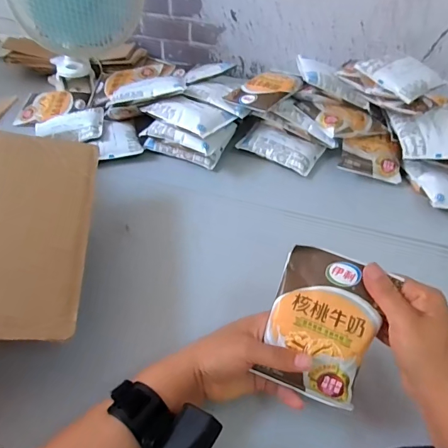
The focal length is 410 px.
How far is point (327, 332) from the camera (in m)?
0.36
